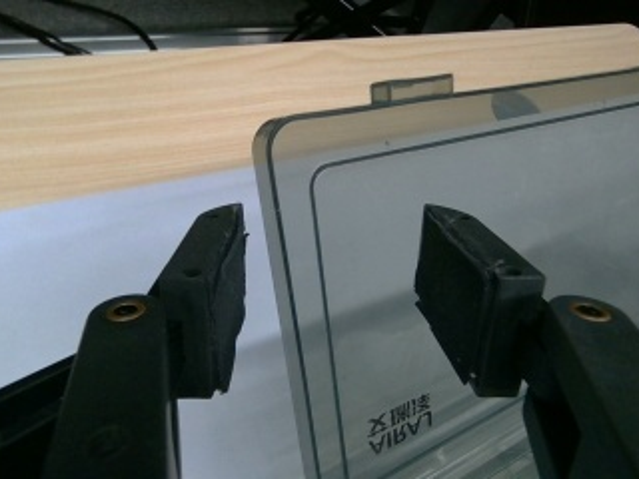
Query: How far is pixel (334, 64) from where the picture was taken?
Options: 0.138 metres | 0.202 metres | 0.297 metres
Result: 0.297 metres
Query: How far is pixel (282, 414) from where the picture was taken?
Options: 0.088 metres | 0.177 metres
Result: 0.177 metres
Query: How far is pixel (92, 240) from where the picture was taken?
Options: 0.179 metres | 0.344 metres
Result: 0.179 metres
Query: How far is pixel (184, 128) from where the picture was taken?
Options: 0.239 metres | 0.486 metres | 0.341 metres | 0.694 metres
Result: 0.239 metres
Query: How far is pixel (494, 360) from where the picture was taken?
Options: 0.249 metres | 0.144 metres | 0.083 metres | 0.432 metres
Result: 0.083 metres
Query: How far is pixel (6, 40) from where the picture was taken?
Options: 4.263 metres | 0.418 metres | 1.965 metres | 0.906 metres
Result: 0.906 metres
